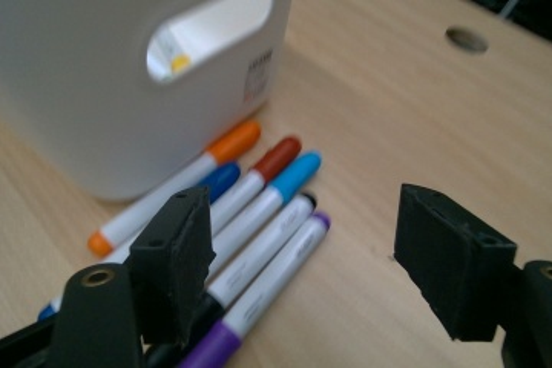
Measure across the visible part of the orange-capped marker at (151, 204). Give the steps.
True size ≈ 13.1 cm
Opposite edges: (92, 249), (258, 125)
Apparent size = sqrt((258 - 92)^2 + (249 - 125)^2) = 207 px
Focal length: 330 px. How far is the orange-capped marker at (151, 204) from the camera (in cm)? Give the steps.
Depth = focal length * true size / apparent size = 330 * 13.1 / 207 = 20.9 cm
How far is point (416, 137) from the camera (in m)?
0.28
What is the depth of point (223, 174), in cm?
21.5
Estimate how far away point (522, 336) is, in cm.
6.3
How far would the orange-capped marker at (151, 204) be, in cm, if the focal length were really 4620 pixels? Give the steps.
Depth = focal length * true size / apparent size = 4620 * 13.1 / 207 = 292.4 cm
